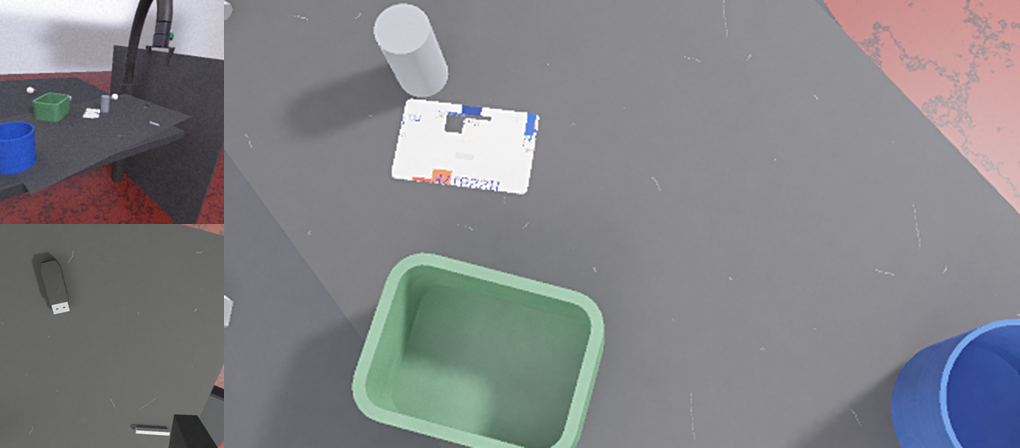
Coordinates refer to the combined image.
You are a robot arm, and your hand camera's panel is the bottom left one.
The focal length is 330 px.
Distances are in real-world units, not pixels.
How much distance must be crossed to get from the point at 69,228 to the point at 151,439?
23.1 centimetres

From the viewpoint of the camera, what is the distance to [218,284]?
29.8 cm

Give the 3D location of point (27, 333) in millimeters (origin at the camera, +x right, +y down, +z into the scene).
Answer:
(-78, -3, 300)

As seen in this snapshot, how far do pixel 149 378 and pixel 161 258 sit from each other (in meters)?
0.117

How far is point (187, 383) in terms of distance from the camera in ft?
1.101

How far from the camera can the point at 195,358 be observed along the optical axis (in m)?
0.325

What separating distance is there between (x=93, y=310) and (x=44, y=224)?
3.30 inches

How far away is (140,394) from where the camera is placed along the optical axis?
336 mm

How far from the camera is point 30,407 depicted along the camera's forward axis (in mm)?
331

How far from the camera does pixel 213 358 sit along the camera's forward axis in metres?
0.327

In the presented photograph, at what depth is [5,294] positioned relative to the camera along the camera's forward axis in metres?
0.284

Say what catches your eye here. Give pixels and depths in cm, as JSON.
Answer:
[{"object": "plug", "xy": [54, 285], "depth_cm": 27.7}]

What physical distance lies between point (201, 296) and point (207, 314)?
0.019 meters

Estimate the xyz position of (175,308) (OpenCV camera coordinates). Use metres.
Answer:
(0.057, -0.025, 0.303)

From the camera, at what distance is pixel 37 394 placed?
327 millimetres
